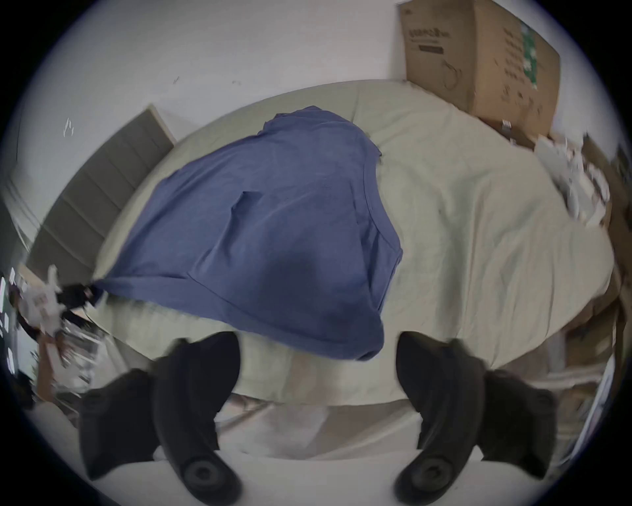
lens-to-point (334, 282) distance (mm) = 196
point (309, 286) range from camera (mm) = 199
point (201, 284) depth (from camera) (mm) = 226
farther object (point (360, 382) | point (213, 321)) = point (213, 321)
